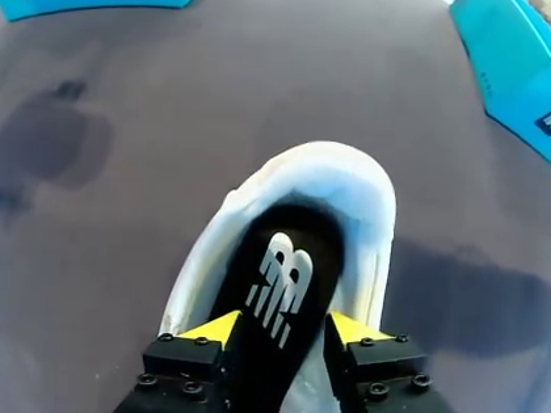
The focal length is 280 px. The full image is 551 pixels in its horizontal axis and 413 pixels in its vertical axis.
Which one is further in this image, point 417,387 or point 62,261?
point 62,261

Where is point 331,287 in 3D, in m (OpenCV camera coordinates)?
(0.026, 0.039, 0.126)

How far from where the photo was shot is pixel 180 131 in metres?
0.204

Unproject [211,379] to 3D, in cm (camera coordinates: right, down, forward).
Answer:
(-1.9, 5.0, 6.8)

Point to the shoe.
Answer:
(360, 185)

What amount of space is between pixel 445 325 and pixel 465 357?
0.168 feet

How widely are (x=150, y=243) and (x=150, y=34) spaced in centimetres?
21.5

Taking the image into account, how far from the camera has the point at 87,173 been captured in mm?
182

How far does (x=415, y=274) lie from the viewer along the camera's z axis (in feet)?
0.678

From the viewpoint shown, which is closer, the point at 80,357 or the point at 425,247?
the point at 80,357

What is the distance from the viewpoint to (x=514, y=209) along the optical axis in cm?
25.3

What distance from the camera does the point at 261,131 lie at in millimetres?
215

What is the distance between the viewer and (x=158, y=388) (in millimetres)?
61

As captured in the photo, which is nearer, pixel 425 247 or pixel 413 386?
pixel 413 386

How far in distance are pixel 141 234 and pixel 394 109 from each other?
254mm

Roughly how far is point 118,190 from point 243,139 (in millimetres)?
105

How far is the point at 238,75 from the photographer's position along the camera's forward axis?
22.7 centimetres

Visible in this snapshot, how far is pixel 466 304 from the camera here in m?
0.208
